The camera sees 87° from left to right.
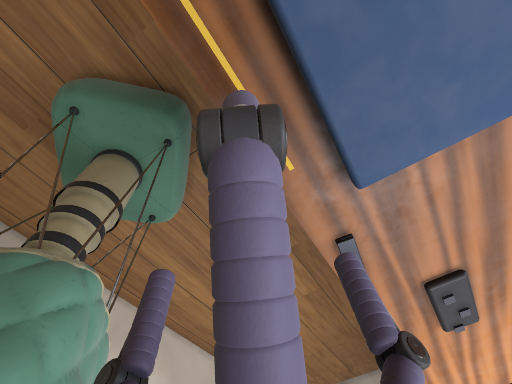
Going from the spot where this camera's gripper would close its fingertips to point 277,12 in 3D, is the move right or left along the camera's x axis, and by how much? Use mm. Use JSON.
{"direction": "right", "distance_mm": 22}

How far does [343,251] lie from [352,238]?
3.0 centimetres

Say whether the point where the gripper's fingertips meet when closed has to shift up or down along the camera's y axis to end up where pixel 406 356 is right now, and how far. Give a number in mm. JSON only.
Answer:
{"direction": "down", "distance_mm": 45}

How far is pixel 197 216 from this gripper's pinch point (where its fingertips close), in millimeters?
1260

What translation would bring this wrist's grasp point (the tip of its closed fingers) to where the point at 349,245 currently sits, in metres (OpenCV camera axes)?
(0.157, 0.071, 0.310)

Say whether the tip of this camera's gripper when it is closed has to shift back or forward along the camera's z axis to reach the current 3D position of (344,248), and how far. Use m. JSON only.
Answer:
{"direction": "forward", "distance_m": 0.313}

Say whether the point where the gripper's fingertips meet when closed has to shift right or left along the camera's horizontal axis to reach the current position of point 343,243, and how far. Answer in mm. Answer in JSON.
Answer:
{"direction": "right", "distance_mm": 146}

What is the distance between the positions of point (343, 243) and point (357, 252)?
0.119 feet

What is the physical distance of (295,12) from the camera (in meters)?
0.246

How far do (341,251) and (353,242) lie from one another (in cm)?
2.6

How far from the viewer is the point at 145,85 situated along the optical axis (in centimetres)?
100.2

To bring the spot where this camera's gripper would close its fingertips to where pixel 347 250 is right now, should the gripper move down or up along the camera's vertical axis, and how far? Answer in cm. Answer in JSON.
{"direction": "down", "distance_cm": 8.1}

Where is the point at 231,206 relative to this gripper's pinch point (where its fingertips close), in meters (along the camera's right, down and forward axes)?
(-0.002, -0.015, -0.090)

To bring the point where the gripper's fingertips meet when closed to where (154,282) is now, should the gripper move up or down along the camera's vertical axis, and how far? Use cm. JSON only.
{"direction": "down", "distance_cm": 2.8}

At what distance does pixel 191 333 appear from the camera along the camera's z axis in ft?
6.295

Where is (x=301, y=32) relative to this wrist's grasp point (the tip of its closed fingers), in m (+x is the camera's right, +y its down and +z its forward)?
(0.046, -0.169, 0.123)

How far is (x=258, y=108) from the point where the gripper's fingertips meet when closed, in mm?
88

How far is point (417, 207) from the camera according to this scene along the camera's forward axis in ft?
1.388

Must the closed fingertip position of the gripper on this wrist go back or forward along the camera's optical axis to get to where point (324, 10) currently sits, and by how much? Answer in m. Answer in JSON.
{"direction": "forward", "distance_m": 0.115}

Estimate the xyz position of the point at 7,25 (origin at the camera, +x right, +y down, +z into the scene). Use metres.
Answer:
(-0.813, -0.545, 0.875)
